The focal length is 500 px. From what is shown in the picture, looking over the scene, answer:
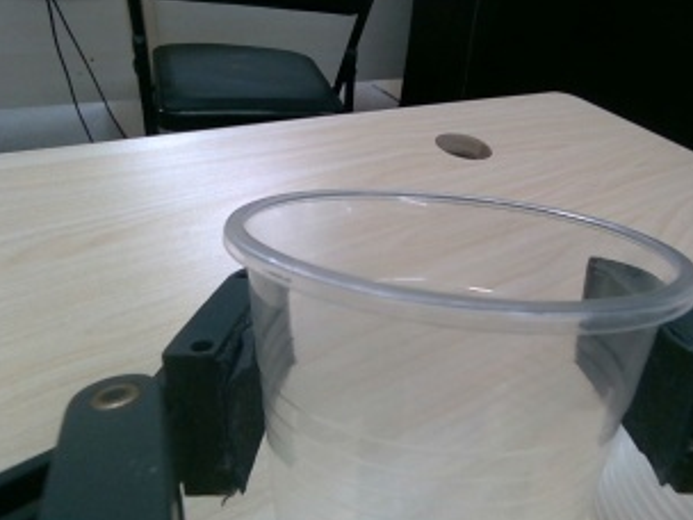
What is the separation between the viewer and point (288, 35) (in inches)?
55.63

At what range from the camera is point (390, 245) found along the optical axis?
0.439 ft

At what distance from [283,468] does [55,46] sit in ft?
4.404

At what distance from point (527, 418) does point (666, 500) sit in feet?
0.381

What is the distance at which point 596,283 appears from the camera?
9.9cm

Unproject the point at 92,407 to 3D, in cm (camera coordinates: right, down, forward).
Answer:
(-3.2, 1.9, 6.6)

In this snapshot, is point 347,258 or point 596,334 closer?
point 596,334

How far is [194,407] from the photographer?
7.1 cm

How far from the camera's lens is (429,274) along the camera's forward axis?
138mm

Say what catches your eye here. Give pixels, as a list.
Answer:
- single clear plastic cup (452, 366)

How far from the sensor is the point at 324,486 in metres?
0.071

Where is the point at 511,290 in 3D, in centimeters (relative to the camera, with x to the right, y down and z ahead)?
(4.4, 0.8, 12.8)

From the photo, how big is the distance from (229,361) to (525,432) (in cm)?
4.2

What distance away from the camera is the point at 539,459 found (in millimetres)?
64

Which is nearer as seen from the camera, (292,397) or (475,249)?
(292,397)

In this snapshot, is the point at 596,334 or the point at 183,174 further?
the point at 183,174

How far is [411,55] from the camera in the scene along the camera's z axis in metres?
1.359

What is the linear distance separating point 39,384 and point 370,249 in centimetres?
14.4
